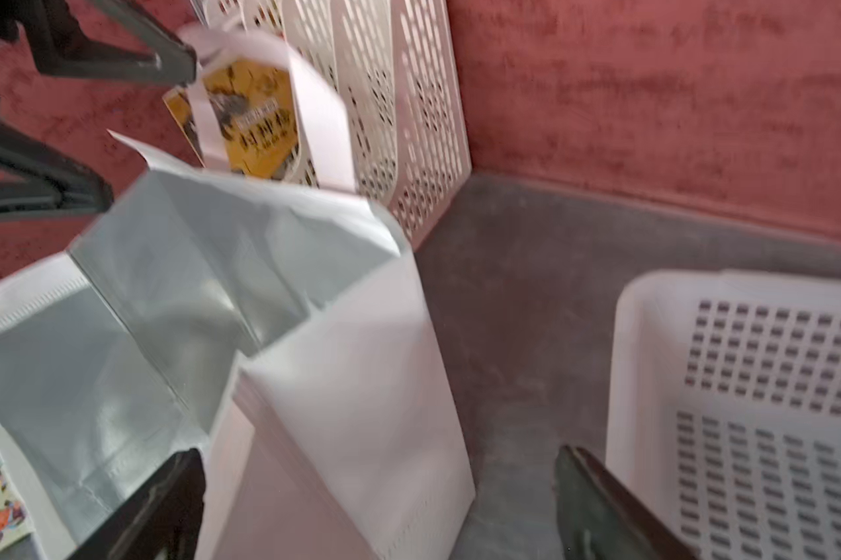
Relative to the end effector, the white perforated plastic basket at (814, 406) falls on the right.
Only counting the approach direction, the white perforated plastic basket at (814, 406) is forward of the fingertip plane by 16.7 cm.
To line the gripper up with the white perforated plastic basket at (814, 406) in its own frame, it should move 31.0 cm right and 16.1 cm down.
